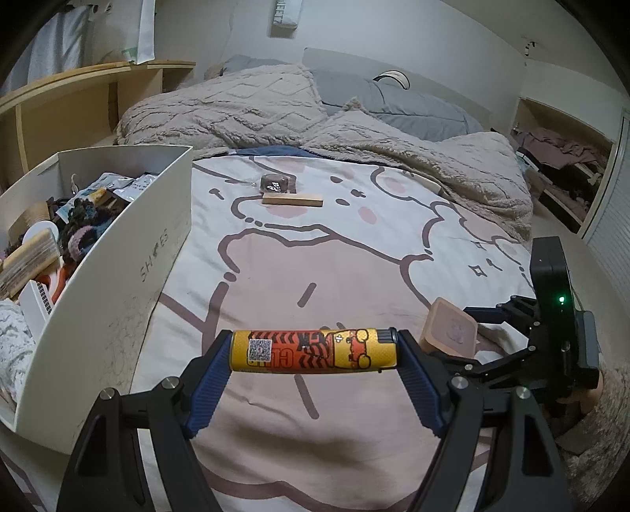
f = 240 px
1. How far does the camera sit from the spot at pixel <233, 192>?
0.379 m
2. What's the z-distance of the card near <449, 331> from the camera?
0.214 m
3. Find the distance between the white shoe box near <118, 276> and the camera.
0.125 m
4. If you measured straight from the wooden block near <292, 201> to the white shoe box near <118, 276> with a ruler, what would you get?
0.292 m
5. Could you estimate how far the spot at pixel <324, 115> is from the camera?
0.688 m
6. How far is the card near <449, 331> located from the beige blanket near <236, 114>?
0.658 m
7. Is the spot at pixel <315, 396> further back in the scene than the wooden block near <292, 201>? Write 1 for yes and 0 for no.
0
